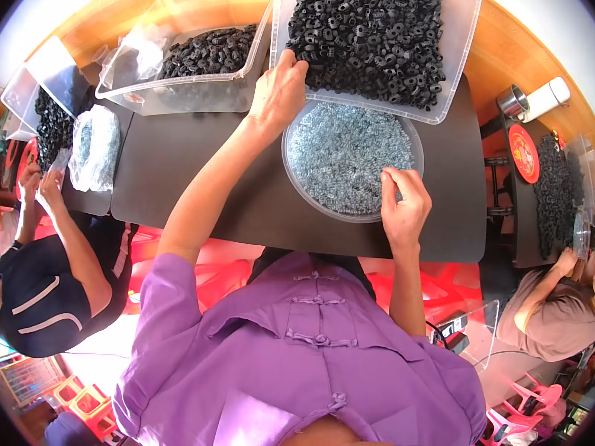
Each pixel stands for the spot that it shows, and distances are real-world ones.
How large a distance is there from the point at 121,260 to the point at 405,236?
0.81 metres

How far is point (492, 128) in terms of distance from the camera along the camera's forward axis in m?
0.44

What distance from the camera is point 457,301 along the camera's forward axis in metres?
0.68

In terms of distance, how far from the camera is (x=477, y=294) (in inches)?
26.89

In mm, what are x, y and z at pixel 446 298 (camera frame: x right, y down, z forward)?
(576, 301, 713)

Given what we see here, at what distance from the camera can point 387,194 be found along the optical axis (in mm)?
300

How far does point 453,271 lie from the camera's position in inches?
36.26

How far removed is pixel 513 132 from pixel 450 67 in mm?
390

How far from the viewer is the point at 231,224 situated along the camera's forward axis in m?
0.44

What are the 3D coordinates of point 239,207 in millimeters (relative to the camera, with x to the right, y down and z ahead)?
(-110, -29, 423)

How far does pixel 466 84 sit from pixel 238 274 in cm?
105.3

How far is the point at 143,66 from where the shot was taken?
35.5 cm

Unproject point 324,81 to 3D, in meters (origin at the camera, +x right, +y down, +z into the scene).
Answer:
(0.042, -0.223, 0.307)

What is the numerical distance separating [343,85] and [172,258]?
0.35 metres

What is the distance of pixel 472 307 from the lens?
64.4 cm

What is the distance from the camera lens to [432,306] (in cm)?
68.7

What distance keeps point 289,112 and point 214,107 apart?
18.7 cm

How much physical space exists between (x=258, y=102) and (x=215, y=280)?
0.73 meters
